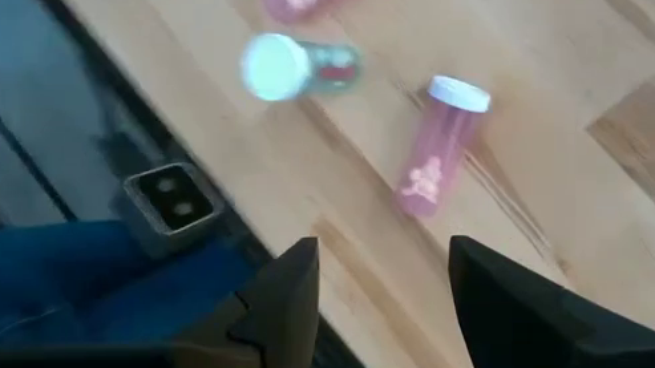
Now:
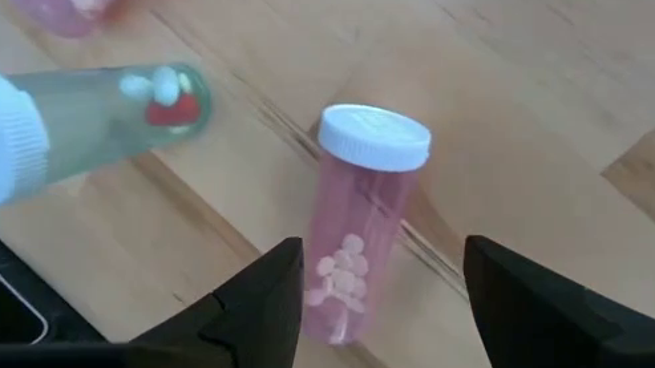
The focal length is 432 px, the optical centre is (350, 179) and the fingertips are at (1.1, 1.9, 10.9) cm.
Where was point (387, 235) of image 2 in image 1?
[455, 158]
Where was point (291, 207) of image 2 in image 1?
[398, 139]
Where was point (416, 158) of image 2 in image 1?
[481, 106]
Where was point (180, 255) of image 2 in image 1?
[317, 169]
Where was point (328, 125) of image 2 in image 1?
[435, 82]
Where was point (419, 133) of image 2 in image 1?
[483, 94]
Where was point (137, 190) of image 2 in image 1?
[297, 123]
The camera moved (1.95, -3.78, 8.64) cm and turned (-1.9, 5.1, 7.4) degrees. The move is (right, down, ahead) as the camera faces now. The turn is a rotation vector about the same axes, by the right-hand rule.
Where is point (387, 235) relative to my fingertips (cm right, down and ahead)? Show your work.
Match in image 1: (455, 158)
Lens distortion: small
With the camera's turn undone = (455, 158) rotated by (1.9, -5.1, -7.4) degrees = (411, 133)
Parallax in y = 133 − 235 = -102 px
Pixels from centre = 133 − 179 = -46 px
Depth = (focal length × move down − pixels from centre × move ahead) / parallax = (432 × (-3.78) − (-46) × 8.64) / (-102) = (-1632.96 − (-397.44)) / (-102) = -1235.52 / (-102) = 12.1 cm
Right of the camera = (x − centre x) × depth / focal length = (387 − 350) × 12.1 / 432 = 1.0 cm
Down from the camera = (y − centre y) × depth / focal length = (235 − 179) × 12.1 / 432 = 1.6 cm
From the fingertips = (right, down, depth) − fingertips = (1.0, 1.6, 12.1) − (1.1, 1.9, 10.9) = (-0.1, -0.3, 1.2) cm
Is that point where the fingertips would close? maybe
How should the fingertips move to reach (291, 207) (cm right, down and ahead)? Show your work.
Match in image 1: (398, 139)
Lens distortion: small
With the camera's turn undone = (398, 139) rotated by (1.9, -5.1, -7.4) degrees = (353, 121)
Parallax in y = 121 − 207 = -86 px
Pixels from centre = 121 − 179 = -58 px
Depth = (focal length × move down − pixels from centre × move ahead) / parallax = (432 × (-3.78) − (-58) × 8.64) / (-86) = (-1632.96 − (-501.12)) / (-86) = -1131.84 / (-86) = 13.2 cm
Right of the camera = (x − centre x) × depth / focal length = (291 − 350) × 13.2 / 432 = -1.8 cm
Down from the camera = (y − centre y) × depth / focal length = (207 − 179) × 13.2 / 432 = 0.9 cm
From the fingertips = (right, down, depth) − fingertips = (-1.8, 0.9, 13.2) − (1.1, 1.9, 10.9) = (-2.9, -1.0, 2.3) cm
Is that point where the fingertips would close? no
